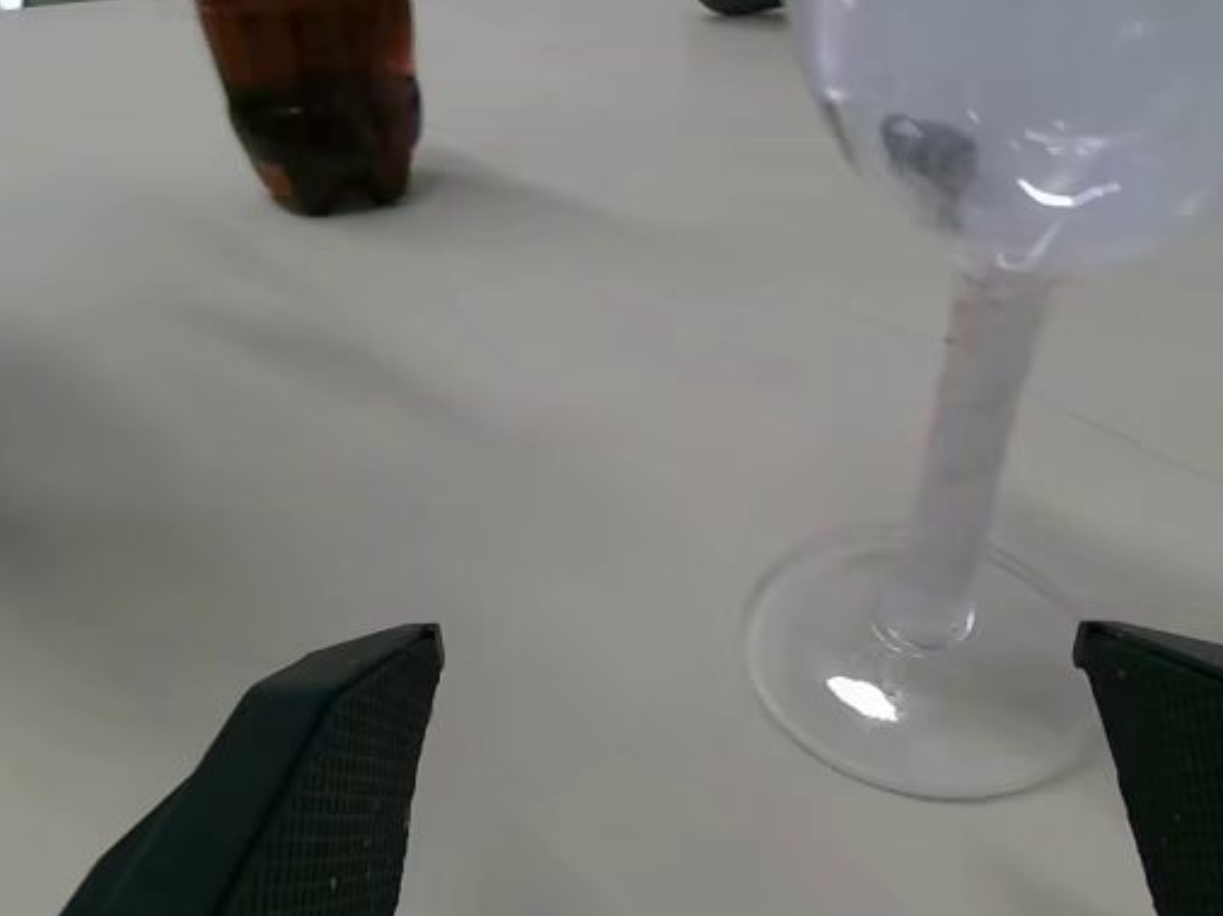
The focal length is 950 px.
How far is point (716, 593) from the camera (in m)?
0.201
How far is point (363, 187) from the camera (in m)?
0.342
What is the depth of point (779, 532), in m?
0.215
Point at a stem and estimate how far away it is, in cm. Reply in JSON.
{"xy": [1001, 308], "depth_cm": 12.9}
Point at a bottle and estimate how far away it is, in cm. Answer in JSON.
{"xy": [315, 56], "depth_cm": 30.9}
